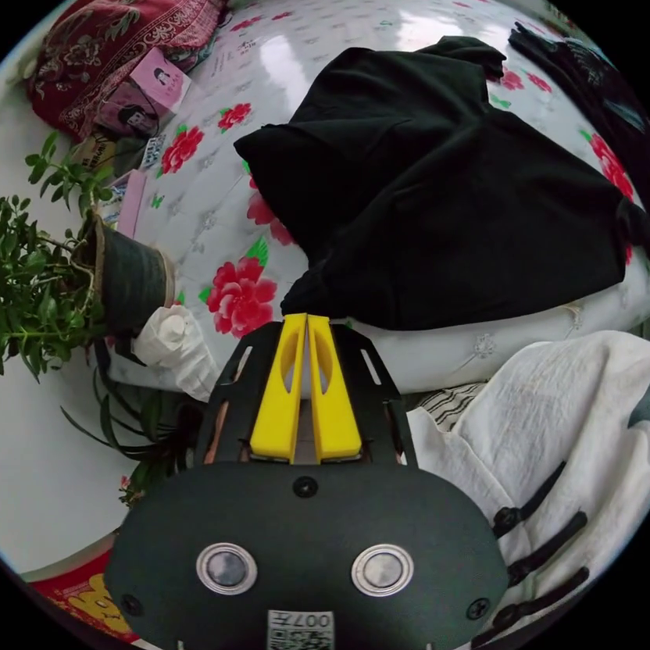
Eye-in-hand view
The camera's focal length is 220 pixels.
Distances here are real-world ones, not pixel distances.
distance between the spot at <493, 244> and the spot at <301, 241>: 232 mm
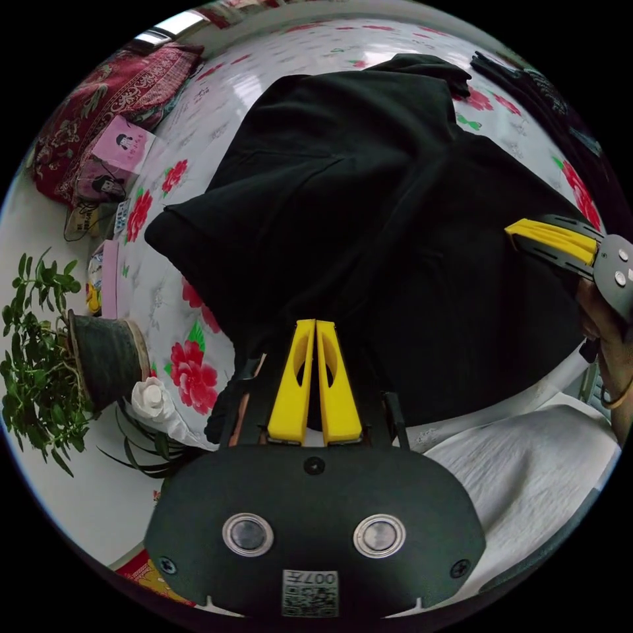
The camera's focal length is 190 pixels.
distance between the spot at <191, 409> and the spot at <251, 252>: 282 mm
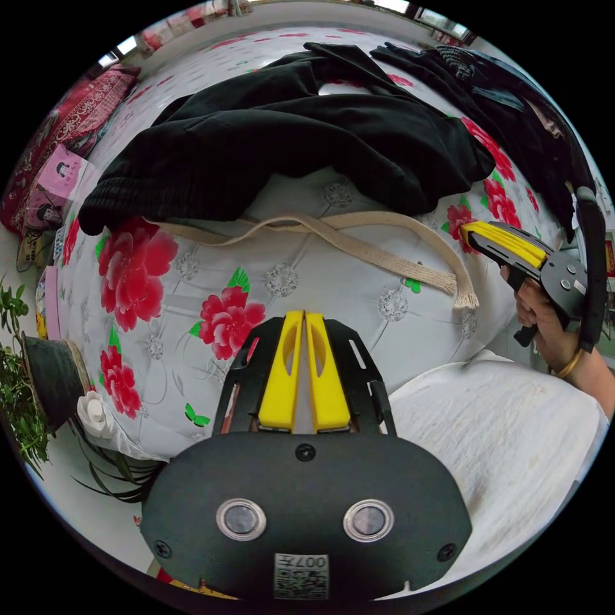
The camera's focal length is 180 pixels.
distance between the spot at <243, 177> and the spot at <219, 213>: 38 mm
